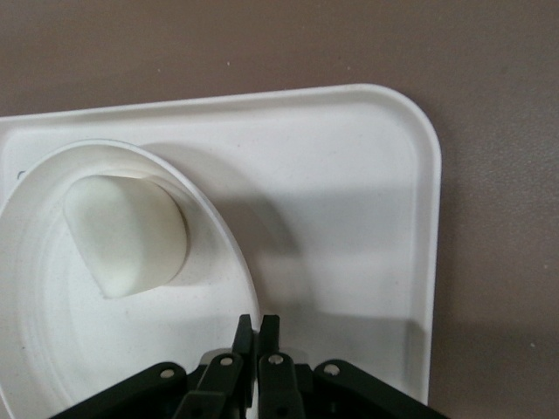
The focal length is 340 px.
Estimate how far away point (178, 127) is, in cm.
18.9
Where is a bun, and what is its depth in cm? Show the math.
Pixel: (127, 231)
Opposite edges: (108, 176), (152, 287)
Size in pixels = √((152 - 108)² + (287 - 176)²) = 119 px
Real size ≈ 5.7 cm
Distance from the camera = focal length × real size / size in pixels = 340 × 5.7 / 119 = 16.3 cm
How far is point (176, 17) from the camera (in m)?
0.19
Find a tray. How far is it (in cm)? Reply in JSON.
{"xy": [348, 202], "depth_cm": 15.0}
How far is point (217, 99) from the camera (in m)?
0.17
